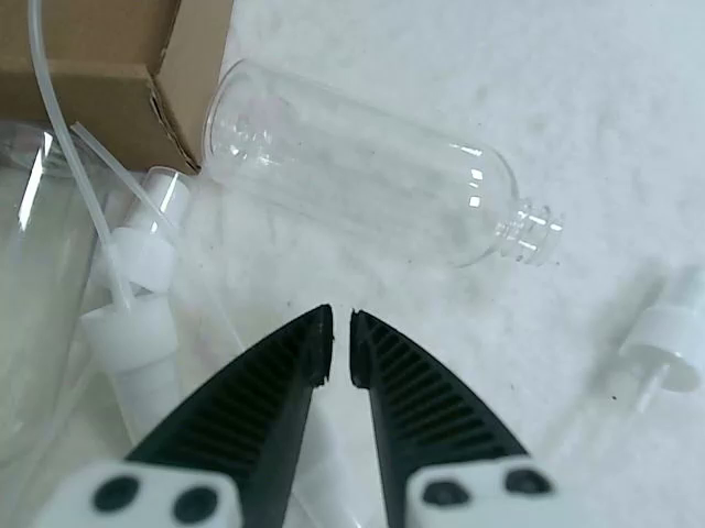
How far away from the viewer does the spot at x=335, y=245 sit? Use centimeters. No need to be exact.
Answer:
18 centimeters
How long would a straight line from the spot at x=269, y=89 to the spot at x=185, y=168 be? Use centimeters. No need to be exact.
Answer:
5 centimeters
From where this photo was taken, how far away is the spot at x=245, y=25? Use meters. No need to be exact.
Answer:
0.21 meters
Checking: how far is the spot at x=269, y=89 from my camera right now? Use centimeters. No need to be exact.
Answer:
20 centimeters
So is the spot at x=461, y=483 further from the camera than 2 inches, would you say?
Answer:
yes
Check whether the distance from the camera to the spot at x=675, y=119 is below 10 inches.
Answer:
yes
